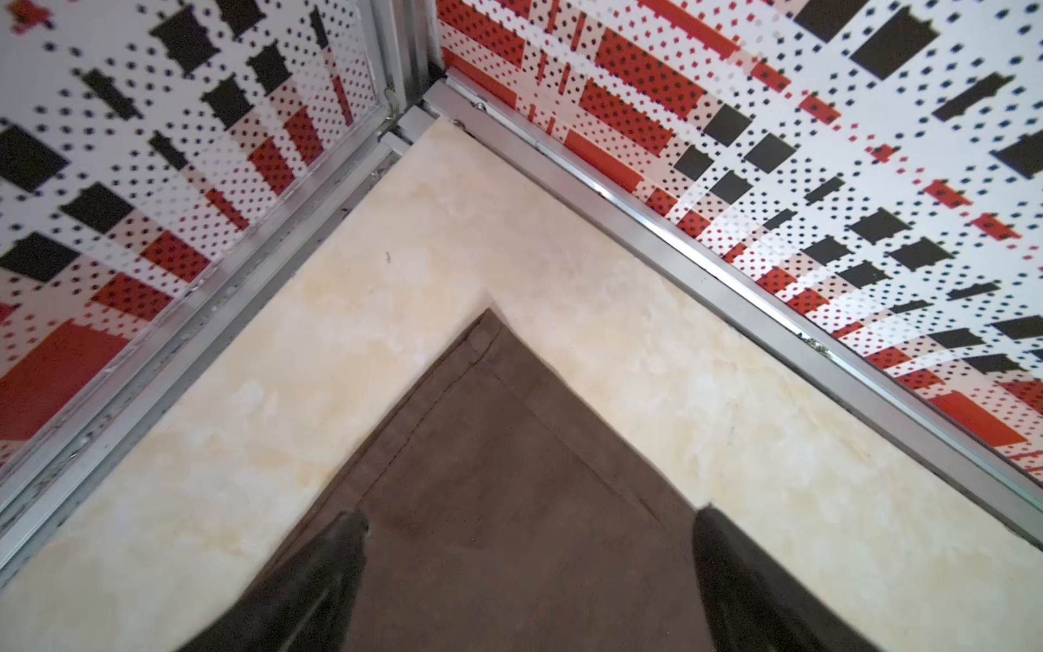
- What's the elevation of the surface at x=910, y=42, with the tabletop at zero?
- About 0.135 meters
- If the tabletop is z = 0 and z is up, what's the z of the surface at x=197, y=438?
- About 0.000 meters
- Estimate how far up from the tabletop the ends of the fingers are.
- About 0.118 meters
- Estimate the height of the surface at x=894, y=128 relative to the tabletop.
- About 0.108 meters
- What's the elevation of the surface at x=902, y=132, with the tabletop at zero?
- About 0.108 meters
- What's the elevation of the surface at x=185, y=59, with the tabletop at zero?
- About 0.058 meters
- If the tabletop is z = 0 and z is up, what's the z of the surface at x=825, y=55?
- About 0.116 meters
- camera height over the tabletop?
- About 0.222 meters
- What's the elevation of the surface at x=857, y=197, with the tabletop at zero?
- About 0.071 meters
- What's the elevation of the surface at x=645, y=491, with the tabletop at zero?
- About 0.000 meters
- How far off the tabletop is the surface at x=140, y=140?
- About 0.041 meters
